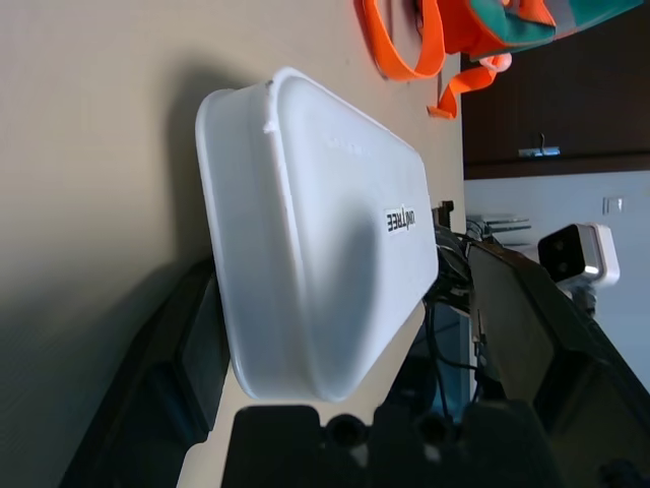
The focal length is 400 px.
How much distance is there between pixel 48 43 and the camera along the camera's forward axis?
3.39 inches

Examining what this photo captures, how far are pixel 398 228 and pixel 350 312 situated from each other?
0.07 m

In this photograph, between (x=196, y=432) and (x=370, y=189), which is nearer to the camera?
(x=196, y=432)

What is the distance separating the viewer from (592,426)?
70 millimetres

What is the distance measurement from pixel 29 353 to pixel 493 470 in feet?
0.30

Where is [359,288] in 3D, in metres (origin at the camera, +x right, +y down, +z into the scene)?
(0.010, 0.012, 0.122)

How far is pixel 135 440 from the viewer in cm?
7.0

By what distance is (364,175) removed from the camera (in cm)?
13.9

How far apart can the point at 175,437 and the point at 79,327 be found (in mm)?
35

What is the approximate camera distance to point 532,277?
0.306ft

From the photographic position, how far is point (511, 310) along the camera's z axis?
0.10m

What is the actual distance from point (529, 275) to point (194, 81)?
111 millimetres

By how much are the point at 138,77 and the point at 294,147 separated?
0.157ft

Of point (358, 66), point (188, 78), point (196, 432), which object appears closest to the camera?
point (196, 432)

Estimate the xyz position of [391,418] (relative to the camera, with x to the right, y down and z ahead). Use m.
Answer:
(0.010, 0.027, 0.062)

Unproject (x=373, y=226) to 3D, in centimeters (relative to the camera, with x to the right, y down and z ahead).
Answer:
(1.6, -0.7, 14.1)

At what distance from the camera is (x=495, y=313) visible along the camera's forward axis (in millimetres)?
105

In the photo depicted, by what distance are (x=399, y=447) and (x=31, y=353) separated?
7.8 centimetres

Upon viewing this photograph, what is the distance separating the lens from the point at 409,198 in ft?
0.65

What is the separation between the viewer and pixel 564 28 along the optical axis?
0.32 m

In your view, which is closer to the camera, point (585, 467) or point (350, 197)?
point (585, 467)

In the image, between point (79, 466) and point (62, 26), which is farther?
point (62, 26)

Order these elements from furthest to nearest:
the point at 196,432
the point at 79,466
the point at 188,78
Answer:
the point at 188,78 > the point at 196,432 > the point at 79,466
